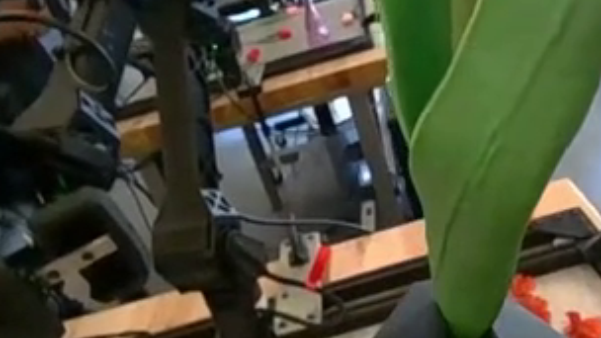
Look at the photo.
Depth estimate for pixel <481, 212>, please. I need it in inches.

3.2in

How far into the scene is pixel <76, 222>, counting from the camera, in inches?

13.8in

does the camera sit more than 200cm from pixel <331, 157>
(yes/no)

yes

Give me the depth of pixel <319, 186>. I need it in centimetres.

284.9cm

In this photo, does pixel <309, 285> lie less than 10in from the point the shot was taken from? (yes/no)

no

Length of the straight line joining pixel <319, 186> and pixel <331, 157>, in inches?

10.5in

